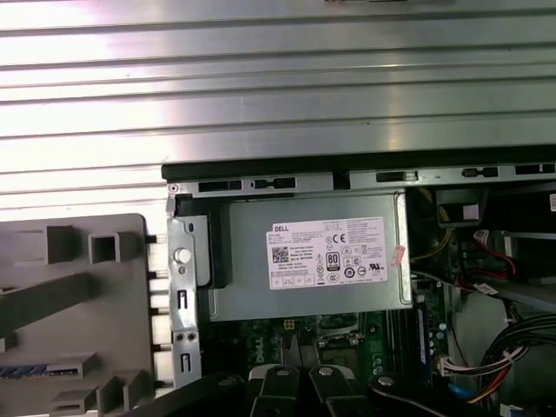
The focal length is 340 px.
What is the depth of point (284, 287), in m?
0.223
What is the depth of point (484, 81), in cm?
39.5
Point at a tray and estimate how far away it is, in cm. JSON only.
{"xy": [70, 304], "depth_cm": 34.0}
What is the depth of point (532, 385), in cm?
38.0
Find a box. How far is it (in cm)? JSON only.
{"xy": [304, 261], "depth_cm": 22.4}
